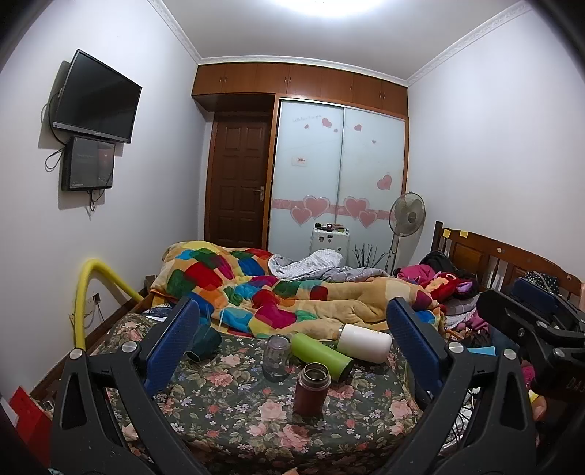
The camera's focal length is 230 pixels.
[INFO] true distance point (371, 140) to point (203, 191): 89 in.
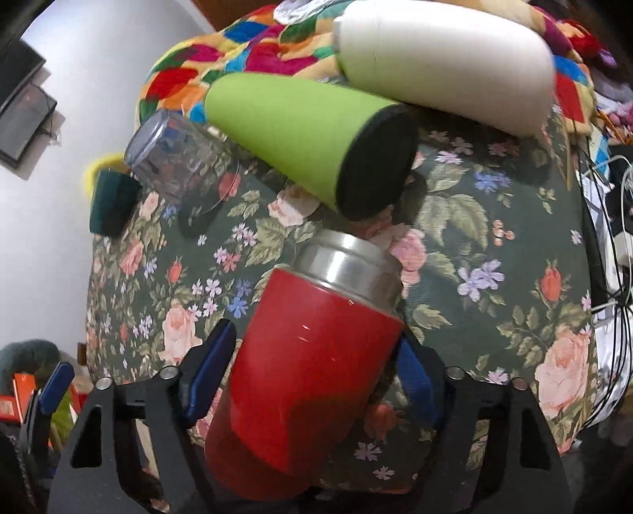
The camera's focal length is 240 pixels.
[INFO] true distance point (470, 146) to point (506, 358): 5 in.
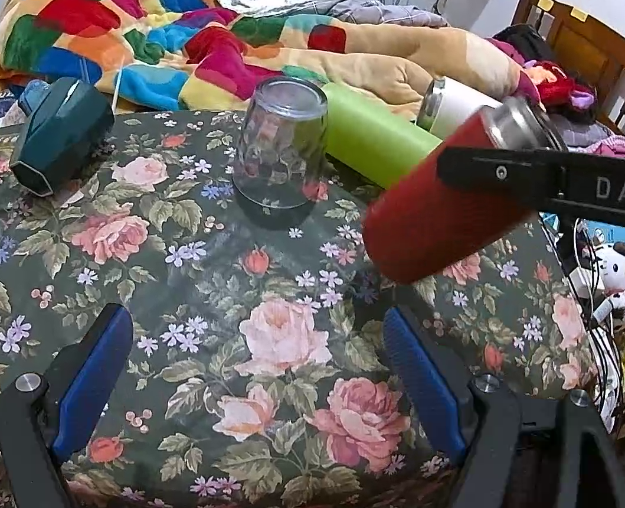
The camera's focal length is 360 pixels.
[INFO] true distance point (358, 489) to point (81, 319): 8 in.
